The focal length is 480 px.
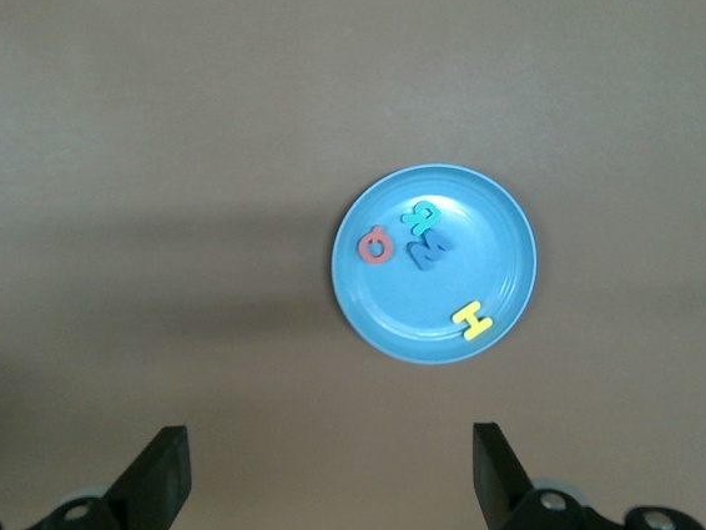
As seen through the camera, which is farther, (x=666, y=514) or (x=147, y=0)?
(x=147, y=0)

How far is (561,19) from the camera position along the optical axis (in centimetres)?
43.7

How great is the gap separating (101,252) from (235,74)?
225 mm

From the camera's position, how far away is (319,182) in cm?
47.4

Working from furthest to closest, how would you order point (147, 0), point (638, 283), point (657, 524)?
point (638, 283) > point (147, 0) > point (657, 524)

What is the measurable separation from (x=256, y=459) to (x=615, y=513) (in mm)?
405

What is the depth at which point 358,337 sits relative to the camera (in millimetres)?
504

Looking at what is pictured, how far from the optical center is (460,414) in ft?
1.695

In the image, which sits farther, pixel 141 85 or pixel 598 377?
pixel 598 377

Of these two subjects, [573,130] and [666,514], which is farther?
[573,130]

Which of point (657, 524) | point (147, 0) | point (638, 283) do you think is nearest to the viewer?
point (657, 524)

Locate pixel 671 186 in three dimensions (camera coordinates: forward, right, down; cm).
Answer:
(46.4, 31.5, -7.8)

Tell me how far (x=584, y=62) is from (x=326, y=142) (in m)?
0.257

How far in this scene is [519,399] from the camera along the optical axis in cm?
51.1

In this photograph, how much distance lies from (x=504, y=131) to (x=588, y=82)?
0.090 m

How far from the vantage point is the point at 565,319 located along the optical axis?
0.493 metres

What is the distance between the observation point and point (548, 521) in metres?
0.098

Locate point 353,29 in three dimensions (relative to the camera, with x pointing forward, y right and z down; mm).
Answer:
(445, 1, -220)

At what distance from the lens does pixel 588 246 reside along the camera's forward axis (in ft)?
1.567

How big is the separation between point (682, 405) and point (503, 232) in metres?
0.279

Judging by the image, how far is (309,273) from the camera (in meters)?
0.492

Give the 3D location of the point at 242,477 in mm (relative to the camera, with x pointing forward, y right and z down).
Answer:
(538, -122, 234)

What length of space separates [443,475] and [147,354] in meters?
0.345
